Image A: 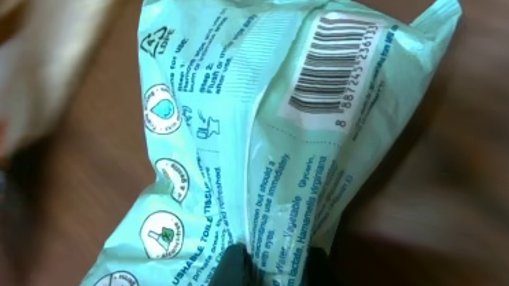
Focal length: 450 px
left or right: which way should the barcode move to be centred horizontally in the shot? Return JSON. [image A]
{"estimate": "left"}
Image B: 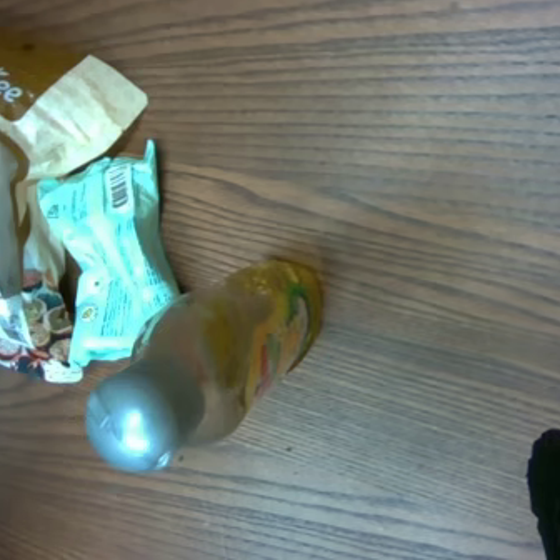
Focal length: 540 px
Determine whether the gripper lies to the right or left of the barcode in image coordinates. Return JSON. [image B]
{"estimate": "right"}
